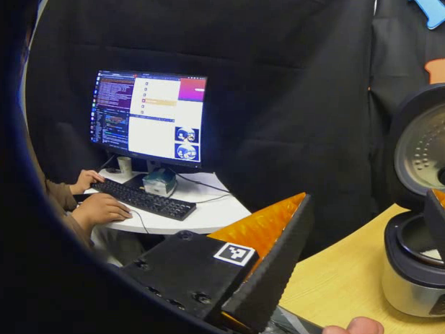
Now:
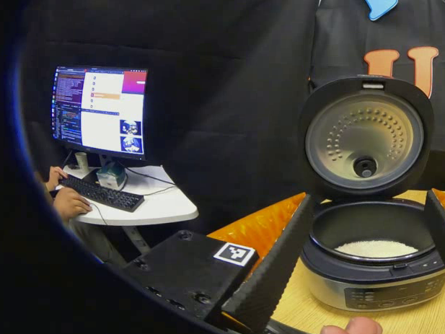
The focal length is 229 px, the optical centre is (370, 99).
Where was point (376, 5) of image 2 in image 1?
[432, 14]
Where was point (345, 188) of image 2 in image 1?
[428, 198]
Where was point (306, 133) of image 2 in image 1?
[396, 142]
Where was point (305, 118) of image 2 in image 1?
[398, 127]
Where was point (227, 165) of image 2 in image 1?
[284, 174]
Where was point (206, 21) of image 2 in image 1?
[263, 29]
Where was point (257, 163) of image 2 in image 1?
[315, 172]
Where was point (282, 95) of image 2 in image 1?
[342, 104]
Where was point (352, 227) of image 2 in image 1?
[429, 237]
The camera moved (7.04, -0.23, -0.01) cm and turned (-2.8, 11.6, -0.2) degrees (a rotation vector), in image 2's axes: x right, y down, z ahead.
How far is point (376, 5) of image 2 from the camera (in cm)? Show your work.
Match in image 1: (432, 14)
Lens distortion: too large to triangulate
Depth by eye: about 102.2 cm
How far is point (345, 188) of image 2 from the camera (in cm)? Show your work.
Match in image 1: (428, 198)
Lens distortion: too large to triangulate
Depth by eye: about 38.2 cm
